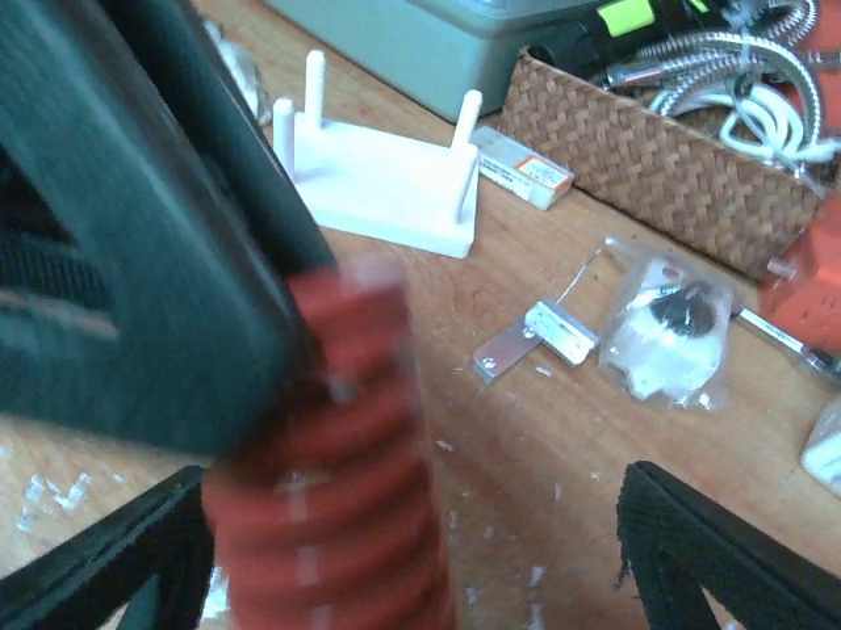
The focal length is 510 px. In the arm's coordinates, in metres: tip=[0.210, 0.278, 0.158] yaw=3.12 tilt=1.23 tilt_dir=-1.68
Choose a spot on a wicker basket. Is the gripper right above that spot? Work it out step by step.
Wicker basket: at (728, 206)
Where the gripper would land: below the picture
Gap right in the picture ≈ 0.256 m
Gap up in the picture ≈ 0.283 m
Picture right, in the arm's axes = (cos(yaw), sin(yaw)) = (cos(3.12), sin(3.12)) = (-1.000, 0.022)
Picture up, in the arm's axes = (-sin(yaw), cos(yaw)) = (-0.022, -1.000)
Move = gap right × picture right + gap up × picture up = 0.256 × (-1.000, 0.022) + 0.283 × (-0.022, -1.000) = (-0.262, -0.277) m
Target = tip + move = (0.210, 0.278) + (-0.262, -0.277) = (-0.052, 0.001) m
Length of the move = √((-0.262)² + (-0.277)²) = 0.381 m
Lined up (within 0.02 m)? 0.381 ≥ 0.02, so no
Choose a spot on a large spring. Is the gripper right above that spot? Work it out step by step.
Large spring: at (325, 519)
Where the gripper would land: below the picture
Gap right in the picture ≈ -0.018 m
Gap up in the picture ≈ -0.020 m, ignoring height (the point only appears above the landing spot because of the viewpoint)
Picture right, in the arm's axes = (cos(yaw), sin(yaw)) = (cos(3.12), sin(3.12)) = (-1.000, 0.022)
Picture up, in the arm's axes = (-sin(yaw), cos(yaw)) = (-0.022, -1.000)
Move = gap right × picture right + gap up × picture up = -0.018 × (-1.000, 0.022) + (-0.020) × (-0.022, -1.000) = (0.018, 0.020) m
Target = tip + move = (0.210, 0.278) + (0.018, 0.020) = (0.228, 0.298) m
Length of the move = √(0.018² + 0.020²) = 0.027 m
Lined up (within 0.02 m)? 0.027 ≥ 0.02, so no
